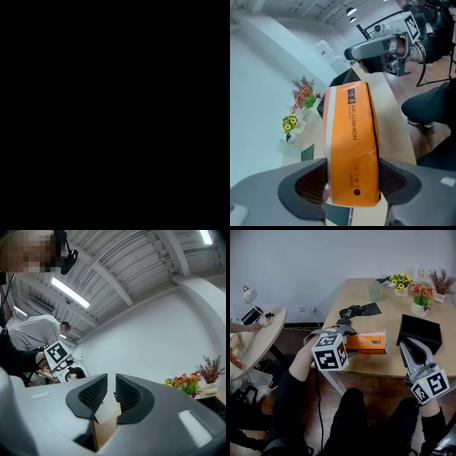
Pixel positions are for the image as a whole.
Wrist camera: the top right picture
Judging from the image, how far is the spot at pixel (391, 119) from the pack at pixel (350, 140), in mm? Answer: roughly 185 mm
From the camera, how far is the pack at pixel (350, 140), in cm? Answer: roughly 7.8 cm
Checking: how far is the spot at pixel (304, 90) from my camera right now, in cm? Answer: roughly 46.3 cm
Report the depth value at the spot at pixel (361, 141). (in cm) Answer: roughly 7.5 cm
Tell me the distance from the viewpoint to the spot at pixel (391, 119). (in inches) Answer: roughly 8.3 in
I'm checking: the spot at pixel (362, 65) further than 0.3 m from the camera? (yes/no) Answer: no
